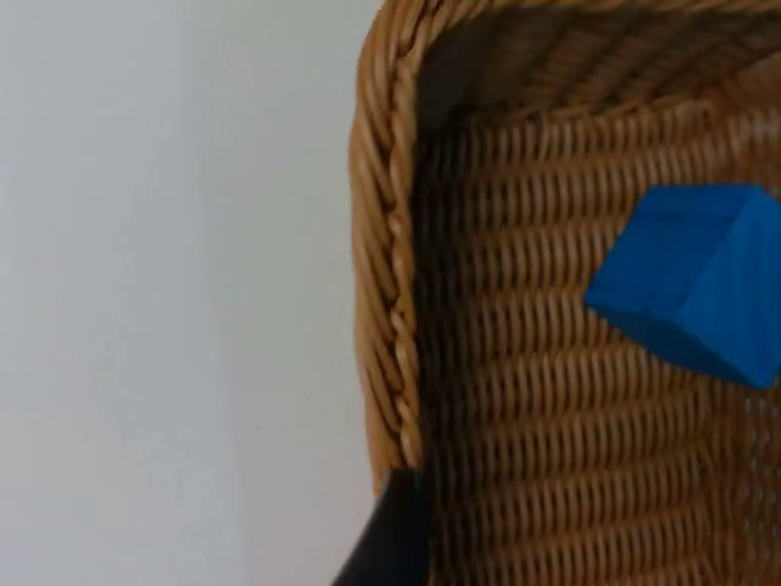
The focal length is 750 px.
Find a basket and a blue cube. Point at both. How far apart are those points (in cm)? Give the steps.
Basket: at (516, 125), depth ≈ 26.4 cm
Blue cube: at (687, 281), depth ≈ 24.0 cm
Offset across the image ≈ 7.5 cm
Depth offset = 26.4 − 24.0 = 2.4 cm
Distance = √(offset across the image² + depth offset²) = √(7.5² + 2.4²) = 7.9 cm
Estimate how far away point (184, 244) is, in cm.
24.4
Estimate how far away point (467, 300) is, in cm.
26.4
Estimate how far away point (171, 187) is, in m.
0.239
